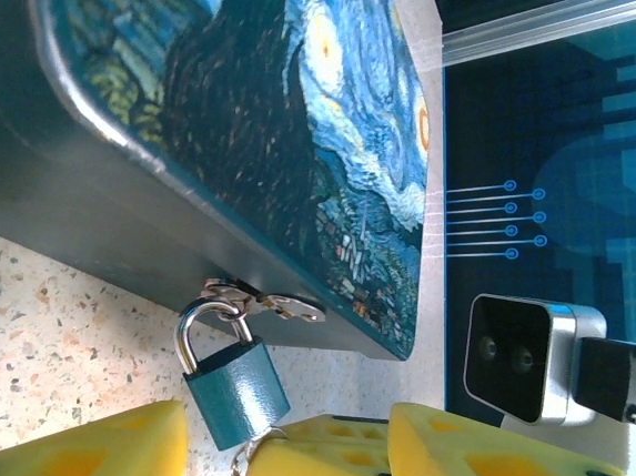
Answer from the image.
Question: If the metal shackle were pushed to the left in the image, would it end up nearer the photo's centre?
Answer: no

Question: Of two statements, 'the metal shackle is left of the centre' and 'the metal shackle is right of the centre', which is false, the first or the second?
Answer: the second

Question: A horizontal line sweeps up the photo from the bottom edge. Which of the metal shackle or the padlock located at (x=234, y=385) does it touch first?
Answer: the padlock

